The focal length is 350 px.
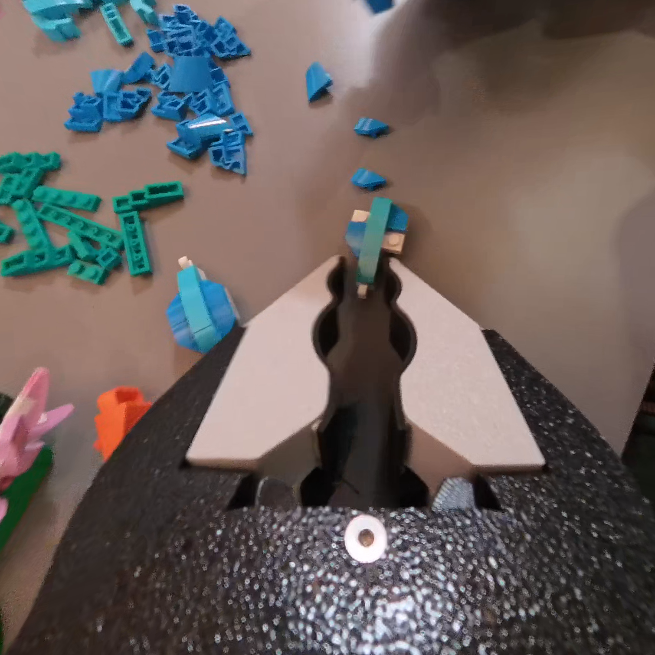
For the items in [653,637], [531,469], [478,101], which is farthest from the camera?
[478,101]

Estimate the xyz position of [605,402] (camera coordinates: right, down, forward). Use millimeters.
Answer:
(109, 28, 128)

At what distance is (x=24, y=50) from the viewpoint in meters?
0.209

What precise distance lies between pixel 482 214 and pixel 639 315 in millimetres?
77

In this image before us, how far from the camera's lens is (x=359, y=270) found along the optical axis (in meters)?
0.138

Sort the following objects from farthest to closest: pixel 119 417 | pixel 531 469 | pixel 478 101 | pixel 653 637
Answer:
pixel 478 101, pixel 119 417, pixel 531 469, pixel 653 637

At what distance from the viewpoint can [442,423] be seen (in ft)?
0.231

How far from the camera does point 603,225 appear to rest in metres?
0.142

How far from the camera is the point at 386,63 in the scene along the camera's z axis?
0.175 meters

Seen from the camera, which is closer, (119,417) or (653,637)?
(653,637)

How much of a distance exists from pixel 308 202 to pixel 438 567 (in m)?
0.150

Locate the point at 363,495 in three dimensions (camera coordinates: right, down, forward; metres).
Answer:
(0.015, 0.061, 0.136)

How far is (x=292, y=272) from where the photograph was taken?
0.158 m

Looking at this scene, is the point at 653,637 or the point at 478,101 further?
the point at 478,101

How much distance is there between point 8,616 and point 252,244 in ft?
0.525

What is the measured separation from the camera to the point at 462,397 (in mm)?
75

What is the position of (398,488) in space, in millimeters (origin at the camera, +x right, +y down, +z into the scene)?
(28, 59, 134)

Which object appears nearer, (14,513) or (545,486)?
(545,486)

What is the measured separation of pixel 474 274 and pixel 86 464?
0.175 meters

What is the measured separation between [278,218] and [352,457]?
0.360 feet

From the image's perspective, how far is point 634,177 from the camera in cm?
14.3

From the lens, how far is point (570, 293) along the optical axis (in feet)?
0.454

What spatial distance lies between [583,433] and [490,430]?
0.018 m
